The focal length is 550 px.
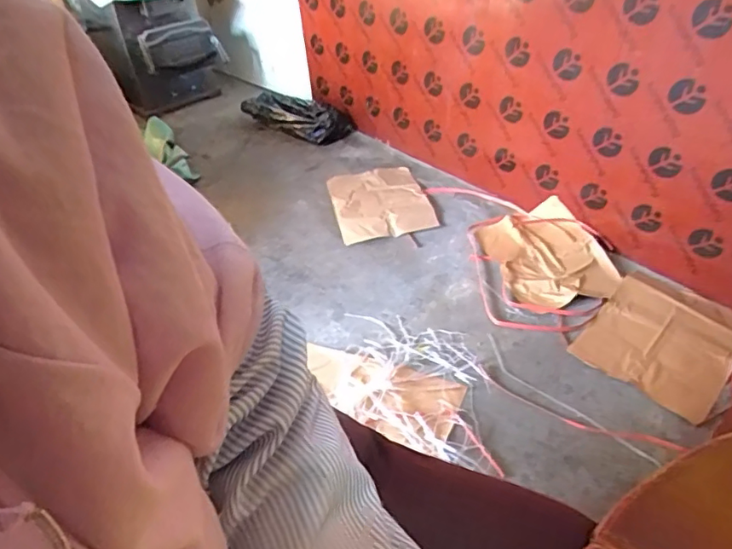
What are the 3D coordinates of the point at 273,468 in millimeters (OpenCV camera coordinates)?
(-47, 99, 281)

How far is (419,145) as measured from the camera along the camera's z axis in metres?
1.801

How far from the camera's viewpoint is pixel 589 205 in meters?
1.442

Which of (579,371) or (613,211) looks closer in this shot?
(579,371)

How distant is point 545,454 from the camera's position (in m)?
1.004

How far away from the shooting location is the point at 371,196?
5.476ft

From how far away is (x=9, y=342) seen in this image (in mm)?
148

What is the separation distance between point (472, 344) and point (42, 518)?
1.110m

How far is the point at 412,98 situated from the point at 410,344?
849 millimetres

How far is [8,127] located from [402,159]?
1.741 metres

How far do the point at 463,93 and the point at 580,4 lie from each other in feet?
1.329

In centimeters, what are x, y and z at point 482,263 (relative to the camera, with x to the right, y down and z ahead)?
(29.1, -2.7, 137.5)

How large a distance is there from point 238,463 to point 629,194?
128.1 centimetres

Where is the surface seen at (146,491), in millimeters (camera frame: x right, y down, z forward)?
(-68, 67, 172)

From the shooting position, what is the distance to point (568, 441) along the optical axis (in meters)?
1.012

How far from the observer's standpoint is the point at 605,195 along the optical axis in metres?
1.374

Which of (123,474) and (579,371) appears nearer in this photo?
(123,474)

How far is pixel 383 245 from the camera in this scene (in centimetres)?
147.1

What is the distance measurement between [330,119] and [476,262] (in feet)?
2.643

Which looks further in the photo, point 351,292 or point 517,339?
point 351,292

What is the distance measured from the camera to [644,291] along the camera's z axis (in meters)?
1.281

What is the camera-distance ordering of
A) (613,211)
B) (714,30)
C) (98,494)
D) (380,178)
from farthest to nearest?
(380,178), (613,211), (714,30), (98,494)

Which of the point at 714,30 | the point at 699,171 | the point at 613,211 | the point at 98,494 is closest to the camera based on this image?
the point at 98,494
